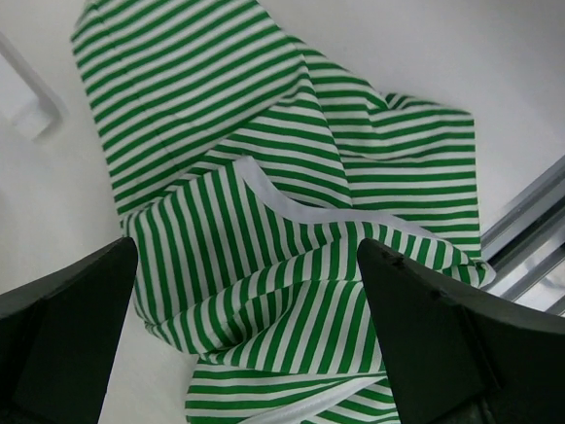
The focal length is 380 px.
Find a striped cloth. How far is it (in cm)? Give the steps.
Position in the image: (196, 82)
Edge pixels: (119, 213), (475, 172)
Apparent size = √((475 − 119)² + (213 − 172)²) = 358 px
Real size ≈ 26.2 cm
Distance from the camera = focal length × real size ÷ apparent size = 380 × 26.2 ÷ 358 = 27.8 cm
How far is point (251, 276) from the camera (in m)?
0.215
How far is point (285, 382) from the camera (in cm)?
23.2
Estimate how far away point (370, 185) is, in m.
0.251
